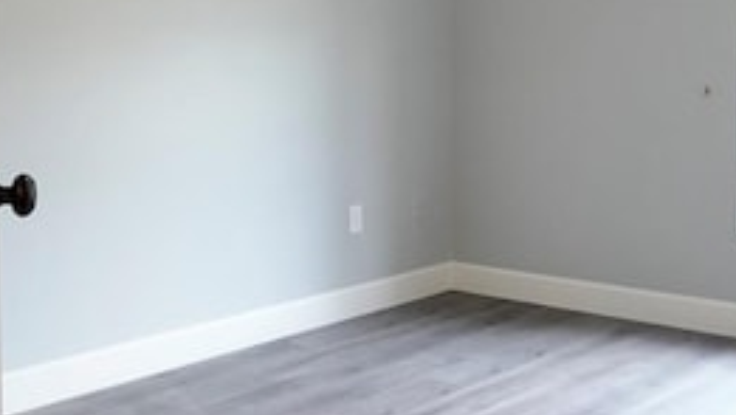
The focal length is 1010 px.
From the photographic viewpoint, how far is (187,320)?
392cm

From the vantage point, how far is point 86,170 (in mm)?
3510

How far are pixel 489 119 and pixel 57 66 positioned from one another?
7.59 feet

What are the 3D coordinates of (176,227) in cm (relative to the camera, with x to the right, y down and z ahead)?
(-73, 7, 385)

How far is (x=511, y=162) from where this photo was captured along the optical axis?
493 centimetres

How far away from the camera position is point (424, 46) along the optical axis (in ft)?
16.1

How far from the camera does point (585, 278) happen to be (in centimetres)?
471

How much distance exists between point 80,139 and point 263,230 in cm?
97

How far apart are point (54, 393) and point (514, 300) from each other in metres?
2.30

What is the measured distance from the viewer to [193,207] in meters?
3.91

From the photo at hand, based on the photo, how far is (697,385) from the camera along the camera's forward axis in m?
3.65

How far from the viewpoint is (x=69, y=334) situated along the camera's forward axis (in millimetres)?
3507

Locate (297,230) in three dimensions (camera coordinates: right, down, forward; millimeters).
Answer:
(-304, 92, 4363)

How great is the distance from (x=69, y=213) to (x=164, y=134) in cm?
50

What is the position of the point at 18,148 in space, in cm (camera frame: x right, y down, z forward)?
(-114, -19, 328)

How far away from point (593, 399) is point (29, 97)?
213cm

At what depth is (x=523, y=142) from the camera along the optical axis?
4.88 meters

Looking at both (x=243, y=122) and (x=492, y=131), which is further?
(x=492, y=131)

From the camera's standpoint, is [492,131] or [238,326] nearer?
[238,326]

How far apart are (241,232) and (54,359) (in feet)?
3.10
